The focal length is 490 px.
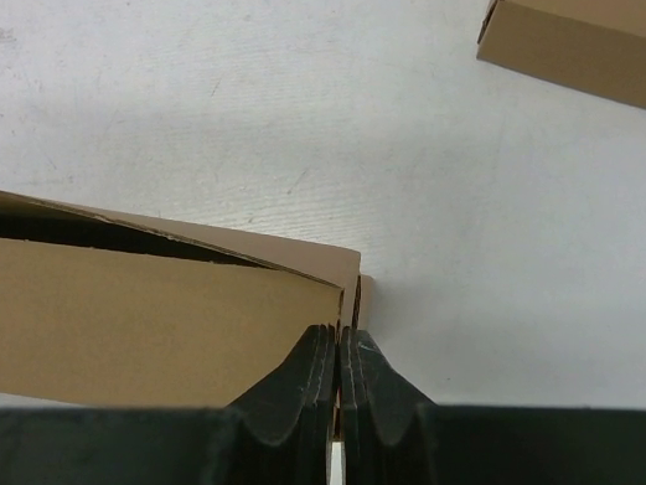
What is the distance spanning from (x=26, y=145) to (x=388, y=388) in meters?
0.41

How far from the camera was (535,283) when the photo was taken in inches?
13.41

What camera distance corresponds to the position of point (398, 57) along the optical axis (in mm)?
367

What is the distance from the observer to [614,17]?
0.29 meters

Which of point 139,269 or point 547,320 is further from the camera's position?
point 547,320

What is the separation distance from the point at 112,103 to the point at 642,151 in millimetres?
400

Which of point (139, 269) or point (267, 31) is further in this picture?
point (267, 31)

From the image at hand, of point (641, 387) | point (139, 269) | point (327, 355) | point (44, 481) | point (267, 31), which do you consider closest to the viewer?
point (44, 481)

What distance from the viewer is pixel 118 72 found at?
1.282 ft

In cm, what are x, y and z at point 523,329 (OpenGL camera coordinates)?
(14.2, -6.1, -33.9)

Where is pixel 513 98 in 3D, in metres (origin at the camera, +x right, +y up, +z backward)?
(0.140, 0.105, -0.354)

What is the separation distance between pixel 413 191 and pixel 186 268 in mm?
216

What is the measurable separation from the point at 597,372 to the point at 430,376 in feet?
0.38

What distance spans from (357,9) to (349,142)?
0.10 m

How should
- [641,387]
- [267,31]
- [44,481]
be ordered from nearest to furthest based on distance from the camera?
[44,481] → [641,387] → [267,31]

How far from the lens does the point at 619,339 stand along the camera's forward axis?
0.33 metres

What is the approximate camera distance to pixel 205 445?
0.03 m

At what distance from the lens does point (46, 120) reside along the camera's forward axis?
1.294 feet

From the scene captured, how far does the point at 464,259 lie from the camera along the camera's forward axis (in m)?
0.35

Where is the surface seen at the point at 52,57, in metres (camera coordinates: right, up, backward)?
(-0.217, 0.148, -0.398)

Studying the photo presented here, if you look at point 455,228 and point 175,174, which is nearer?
point 455,228

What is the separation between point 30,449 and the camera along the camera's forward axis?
0.100ft

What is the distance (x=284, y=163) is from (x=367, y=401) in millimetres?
301
